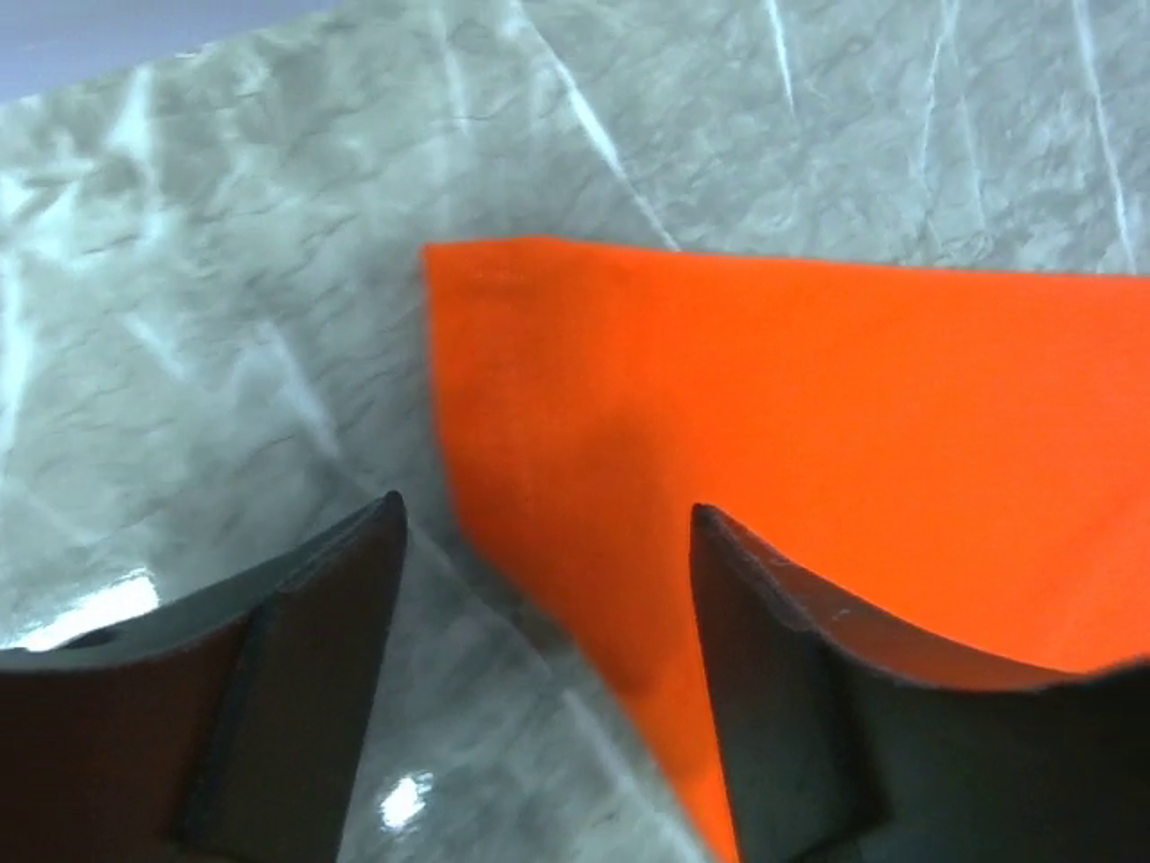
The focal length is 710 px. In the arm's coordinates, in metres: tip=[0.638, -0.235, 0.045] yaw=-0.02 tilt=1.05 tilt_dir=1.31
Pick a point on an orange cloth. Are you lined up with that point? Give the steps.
Orange cloth: at (928, 432)
Going straight down, the gripper lands at: (516, 519)
Offset right in the picture: about 0.132 m
Offset up in the picture: about 0.028 m
Picture right, in the arm's axes = (cos(yaw), sin(yaw)) = (cos(-0.02), sin(-0.02)) = (1.000, -0.020)
Picture up, in the arm's axes = (-sin(yaw), cos(yaw)) = (0.020, 1.000)
Move = offset right * picture right + offset up * picture up = 0.132 * (1.000, -0.020) + 0.028 * (0.020, 1.000) = (0.133, 0.025) m
New position = tip + move = (0.638, -0.235) + (0.133, 0.025) = (0.771, -0.210) m
Length of the move = sqrt(0.133^2 + 0.025^2) = 0.135 m
Lined up (within 0.02 m)? 0.135 >= 0.02, so no
